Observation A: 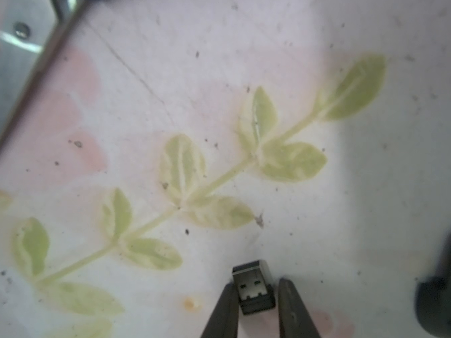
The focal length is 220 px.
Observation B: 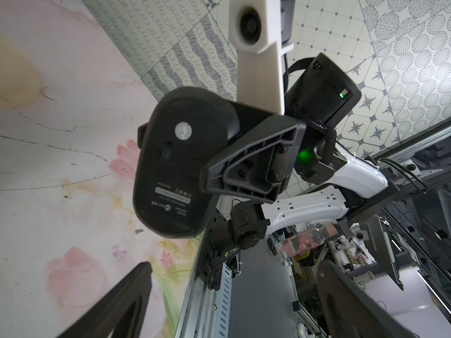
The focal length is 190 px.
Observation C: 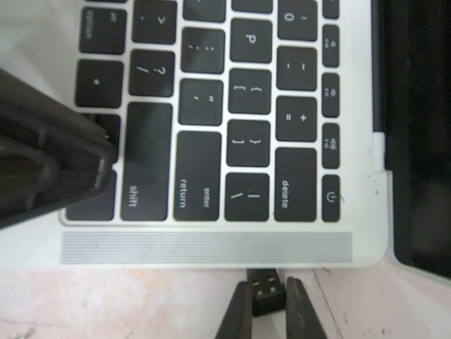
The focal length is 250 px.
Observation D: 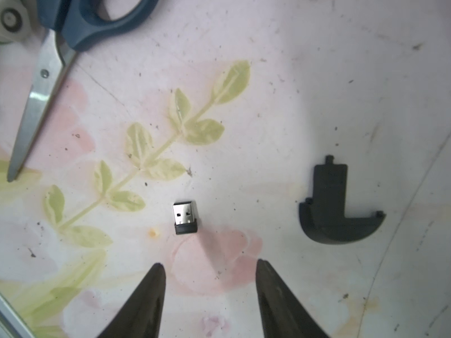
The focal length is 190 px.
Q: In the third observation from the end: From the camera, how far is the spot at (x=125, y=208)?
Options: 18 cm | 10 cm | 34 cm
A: 34 cm
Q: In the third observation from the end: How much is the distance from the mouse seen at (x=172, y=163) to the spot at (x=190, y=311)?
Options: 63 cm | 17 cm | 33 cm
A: 33 cm
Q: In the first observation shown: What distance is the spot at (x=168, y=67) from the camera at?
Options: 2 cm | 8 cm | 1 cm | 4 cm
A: 8 cm
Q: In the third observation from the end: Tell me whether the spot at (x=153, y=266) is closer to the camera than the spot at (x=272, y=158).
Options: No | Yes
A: No
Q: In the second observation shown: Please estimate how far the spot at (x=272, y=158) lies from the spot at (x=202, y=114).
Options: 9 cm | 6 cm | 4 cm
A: 6 cm
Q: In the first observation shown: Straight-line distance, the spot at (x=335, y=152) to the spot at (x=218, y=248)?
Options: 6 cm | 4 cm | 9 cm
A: 6 cm
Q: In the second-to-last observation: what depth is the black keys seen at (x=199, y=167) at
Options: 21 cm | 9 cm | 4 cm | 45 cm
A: 9 cm
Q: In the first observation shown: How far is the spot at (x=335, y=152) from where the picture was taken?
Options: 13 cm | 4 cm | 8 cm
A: 8 cm
